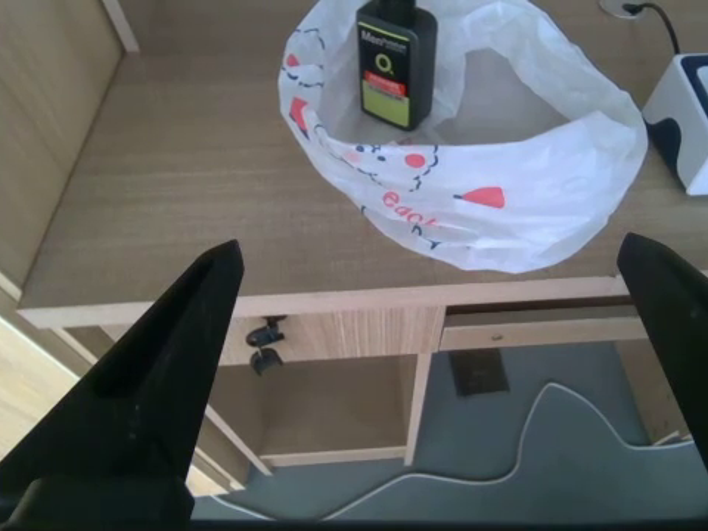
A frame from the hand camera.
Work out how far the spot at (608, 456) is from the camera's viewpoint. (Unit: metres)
0.952 m
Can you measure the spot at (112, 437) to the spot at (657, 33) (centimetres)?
68.4 cm
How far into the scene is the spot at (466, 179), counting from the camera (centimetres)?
28.0 cm
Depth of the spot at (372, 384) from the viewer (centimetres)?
92.3 cm
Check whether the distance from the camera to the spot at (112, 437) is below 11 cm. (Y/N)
Y
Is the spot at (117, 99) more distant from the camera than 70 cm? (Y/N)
N
